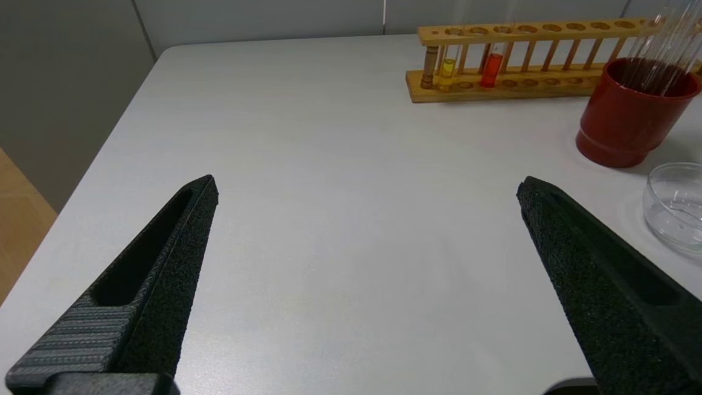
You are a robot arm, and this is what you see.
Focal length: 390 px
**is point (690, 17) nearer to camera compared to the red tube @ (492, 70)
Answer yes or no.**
Yes.

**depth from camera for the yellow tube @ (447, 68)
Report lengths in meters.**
0.523 m.

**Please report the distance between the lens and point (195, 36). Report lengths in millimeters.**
665 mm.

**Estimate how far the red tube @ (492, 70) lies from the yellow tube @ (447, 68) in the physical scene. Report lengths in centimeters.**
5.5 cm.

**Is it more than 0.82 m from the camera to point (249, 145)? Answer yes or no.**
No.

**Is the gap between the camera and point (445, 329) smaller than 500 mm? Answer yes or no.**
Yes.

